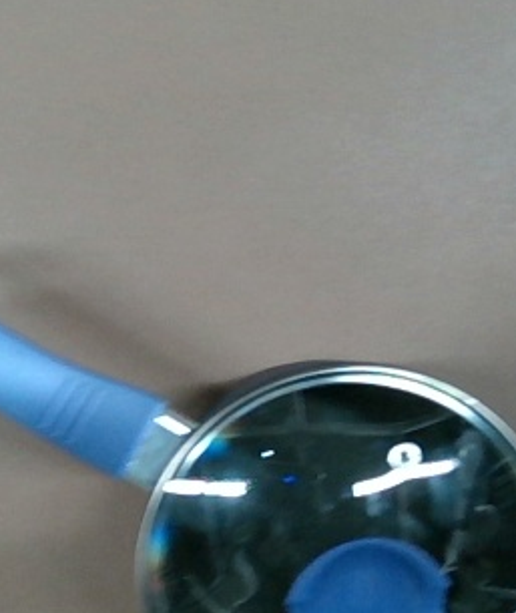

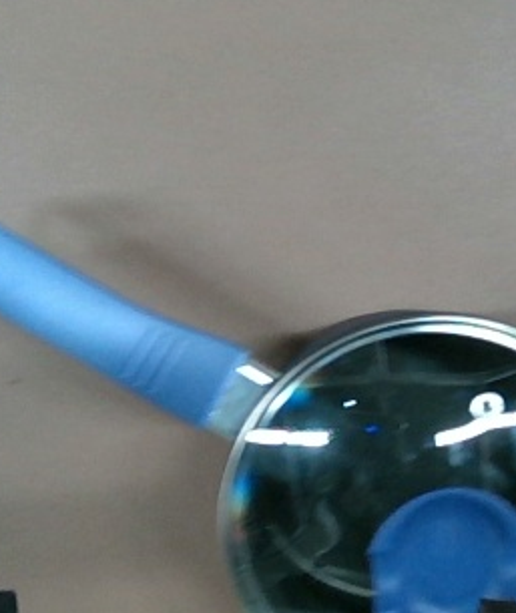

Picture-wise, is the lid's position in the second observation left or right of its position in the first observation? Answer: right
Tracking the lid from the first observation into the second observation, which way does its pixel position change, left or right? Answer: right
